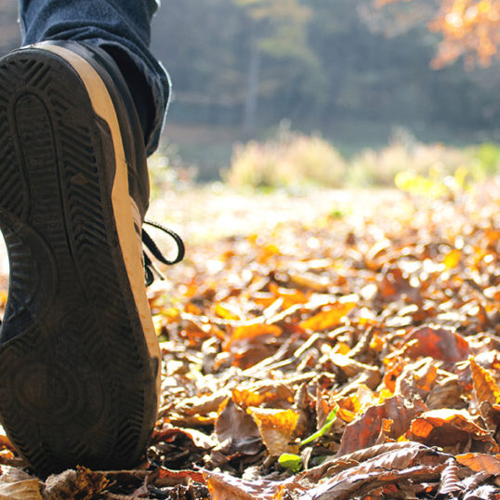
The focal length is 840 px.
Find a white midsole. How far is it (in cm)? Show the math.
Position in the image: (118, 191)
Endpoints: (78, 54), (158, 377)
Size in the image = sqrt((158 - 78)^2 + (377 - 54)^2) = 333 px
True size ≈ 21.8 cm
Depth = focal length * true size / size in the image = 840 * 21.8 / 333 = 55.0 cm
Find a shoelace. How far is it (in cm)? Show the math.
Position in the image: (158, 253)
Endpoints: (149, 284), (163, 226)
Size in the image = sqrt((163 - 149)^2 + (284 - 226)^2) = 60 px
True size ≈ 4.8 cm
Depth = focal length * true size / size in the image = 840 * 4.8 / 60 = 67.2 cm
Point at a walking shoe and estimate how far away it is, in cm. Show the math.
Position in the image: (68, 256)
Endpoints: (49, 42), (87, 465)
Size in the image = sqrt((87 - 49)^2 + (465 - 42)^2) = 425 px
True size ≈ 27.0 cm
Depth = focal length * true size / size in the image = 840 * 27.0 / 425 = 53.4 cm
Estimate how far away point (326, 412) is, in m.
0.591
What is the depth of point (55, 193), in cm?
53.7
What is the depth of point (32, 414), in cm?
53.7
